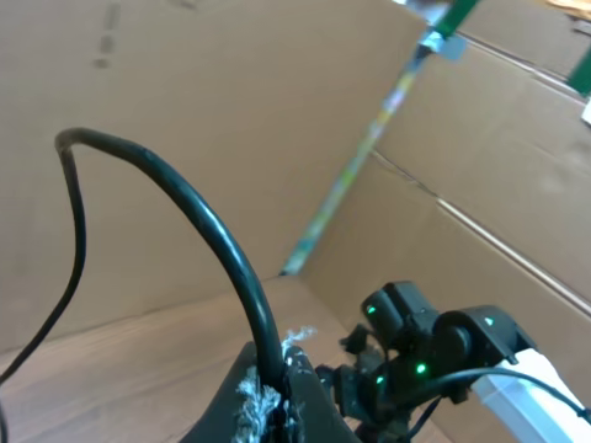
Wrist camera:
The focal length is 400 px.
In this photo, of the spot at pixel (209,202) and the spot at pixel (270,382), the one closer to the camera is the spot at pixel (270,382).
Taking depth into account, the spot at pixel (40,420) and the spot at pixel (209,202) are 0.448 m apart.
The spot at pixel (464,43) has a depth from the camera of 0.883 m.
